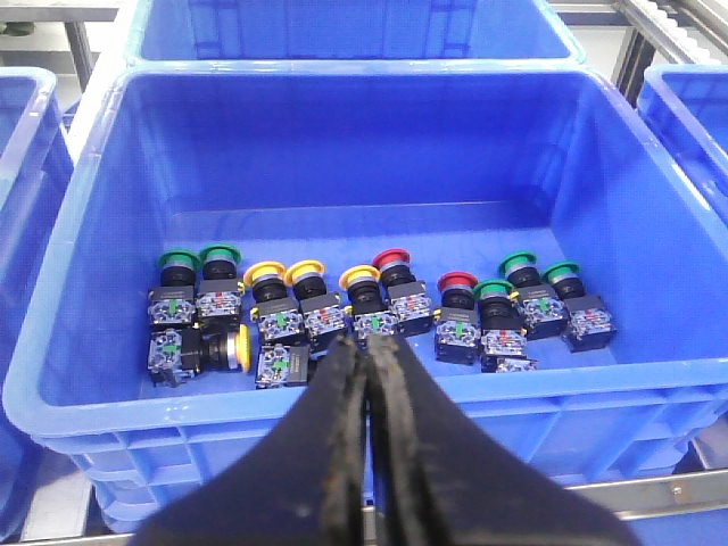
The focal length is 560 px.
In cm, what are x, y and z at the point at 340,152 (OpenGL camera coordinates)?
(-2.3, 9.3, -54.0)

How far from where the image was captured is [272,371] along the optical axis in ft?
1.40

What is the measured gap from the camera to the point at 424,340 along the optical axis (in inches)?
19.20

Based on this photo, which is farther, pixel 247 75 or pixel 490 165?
pixel 490 165

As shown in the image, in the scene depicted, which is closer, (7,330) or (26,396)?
(26,396)

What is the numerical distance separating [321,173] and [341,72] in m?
0.11

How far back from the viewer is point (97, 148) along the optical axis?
38.9 cm

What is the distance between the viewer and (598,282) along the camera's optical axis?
0.51 meters

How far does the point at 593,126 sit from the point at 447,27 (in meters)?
0.33

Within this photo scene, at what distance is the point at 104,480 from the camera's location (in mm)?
317

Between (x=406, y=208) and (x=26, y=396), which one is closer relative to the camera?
(x=26, y=396)

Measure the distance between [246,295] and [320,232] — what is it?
0.11 m

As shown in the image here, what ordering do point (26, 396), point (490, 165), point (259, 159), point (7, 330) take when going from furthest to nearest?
point (490, 165) > point (259, 159) > point (7, 330) > point (26, 396)

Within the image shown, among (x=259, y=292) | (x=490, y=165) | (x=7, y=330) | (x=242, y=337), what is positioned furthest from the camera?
(x=490, y=165)

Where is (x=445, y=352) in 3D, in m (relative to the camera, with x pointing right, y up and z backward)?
(0.067, -0.085, -0.466)

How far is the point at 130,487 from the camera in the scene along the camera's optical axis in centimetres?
32.6

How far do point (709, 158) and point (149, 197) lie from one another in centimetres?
46.5

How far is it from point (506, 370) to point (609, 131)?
0.740 ft

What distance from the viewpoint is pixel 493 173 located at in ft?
1.93

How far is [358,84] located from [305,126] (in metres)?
0.06

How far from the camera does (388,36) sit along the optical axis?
76.8cm

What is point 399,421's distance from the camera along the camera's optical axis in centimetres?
8.0

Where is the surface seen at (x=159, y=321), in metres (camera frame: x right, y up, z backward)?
(-0.162, -0.056, -0.444)
